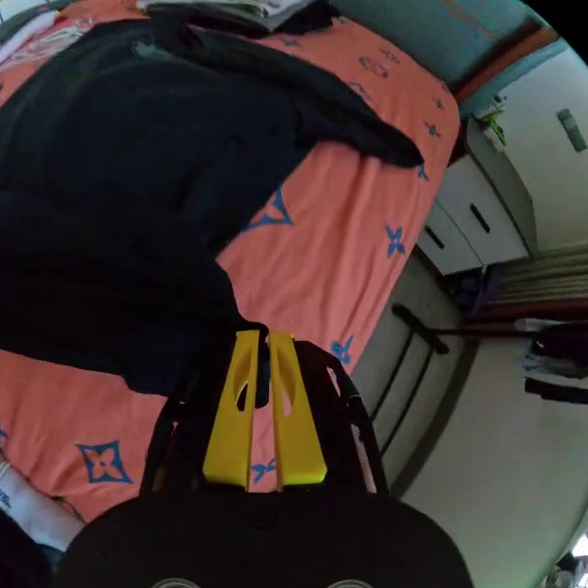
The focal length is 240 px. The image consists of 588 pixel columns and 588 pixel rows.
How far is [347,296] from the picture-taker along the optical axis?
0.265 meters

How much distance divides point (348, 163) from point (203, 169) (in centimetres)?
18.8

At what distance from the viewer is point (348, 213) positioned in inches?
10.91

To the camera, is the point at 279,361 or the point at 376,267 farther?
the point at 376,267

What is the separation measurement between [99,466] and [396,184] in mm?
519

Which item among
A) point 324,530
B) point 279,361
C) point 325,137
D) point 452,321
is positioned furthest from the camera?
point 452,321

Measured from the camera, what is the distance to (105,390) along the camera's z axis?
0.567 feet

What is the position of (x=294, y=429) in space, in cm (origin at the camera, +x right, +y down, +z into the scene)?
(0.1, 4.1, 6.5)

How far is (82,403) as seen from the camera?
0.161 m

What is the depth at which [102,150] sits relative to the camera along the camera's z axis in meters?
0.176

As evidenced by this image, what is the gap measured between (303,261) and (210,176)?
12.6cm

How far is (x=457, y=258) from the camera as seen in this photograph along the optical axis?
91.0 cm

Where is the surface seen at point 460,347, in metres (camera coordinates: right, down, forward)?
(0.938, 0.255, 1.138)

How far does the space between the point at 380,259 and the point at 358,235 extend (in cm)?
4.1

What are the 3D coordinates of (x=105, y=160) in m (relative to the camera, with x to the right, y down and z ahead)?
(-0.185, -0.148, 0.176)

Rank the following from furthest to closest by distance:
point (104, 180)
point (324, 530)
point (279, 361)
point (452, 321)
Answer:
point (452, 321) → point (104, 180) → point (279, 361) → point (324, 530)

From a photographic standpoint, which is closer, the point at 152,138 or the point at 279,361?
the point at 279,361

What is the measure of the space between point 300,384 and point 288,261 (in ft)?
0.577

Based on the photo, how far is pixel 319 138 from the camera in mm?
278

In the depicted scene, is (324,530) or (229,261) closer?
(324,530)

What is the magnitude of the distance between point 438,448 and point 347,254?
126.3 centimetres

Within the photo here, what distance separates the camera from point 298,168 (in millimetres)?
269

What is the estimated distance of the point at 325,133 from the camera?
277 mm
